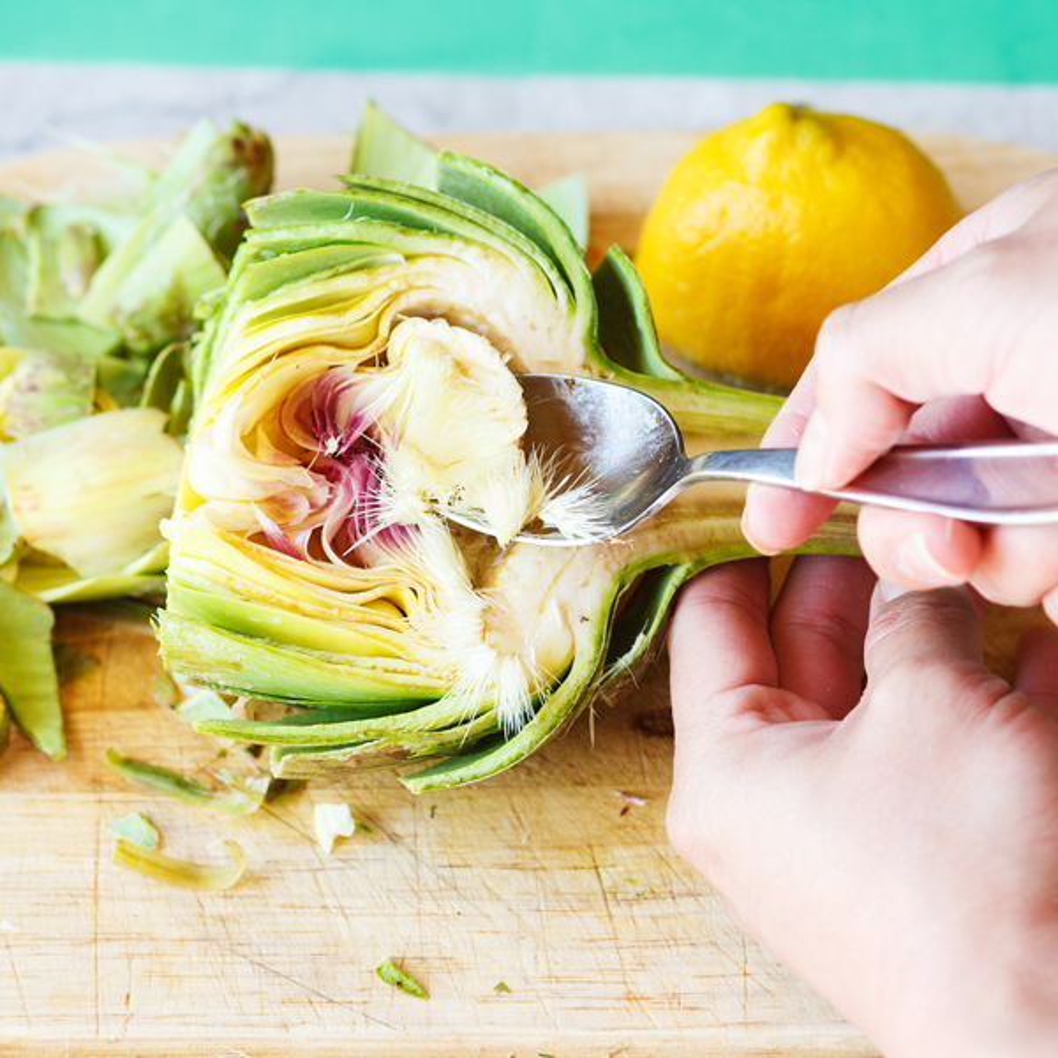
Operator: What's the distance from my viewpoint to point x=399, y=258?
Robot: 26.6 cm
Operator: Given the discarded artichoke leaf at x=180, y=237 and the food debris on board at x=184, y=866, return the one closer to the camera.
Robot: the food debris on board
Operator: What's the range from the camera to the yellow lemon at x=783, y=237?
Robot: 29.6 cm
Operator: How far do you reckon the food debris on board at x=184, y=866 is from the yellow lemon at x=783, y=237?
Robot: 15.3 cm
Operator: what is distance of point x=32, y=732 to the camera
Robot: 29.0 cm
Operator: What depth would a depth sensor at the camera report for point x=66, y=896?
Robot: 27.6 cm
